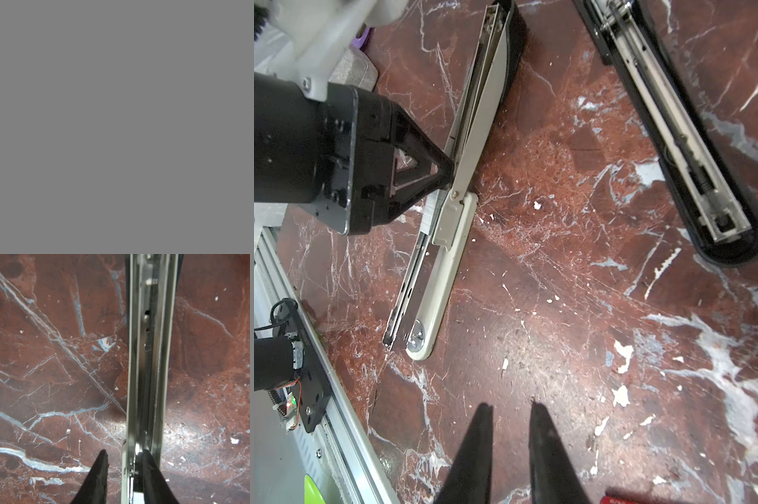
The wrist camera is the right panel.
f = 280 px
Q: Left of the end effector or right of it, where's the black stapler seen at (681, 130)?
A: right
Q: vertical offset, wrist-cam image, gripper line to the black stapler seen at (681, 130)
[centimeters]
A: up by 7.6
Q: I need the approach-axis distance from the fingertips to the black stapler seen at (681, 130). [centimeters]
A: 8.4
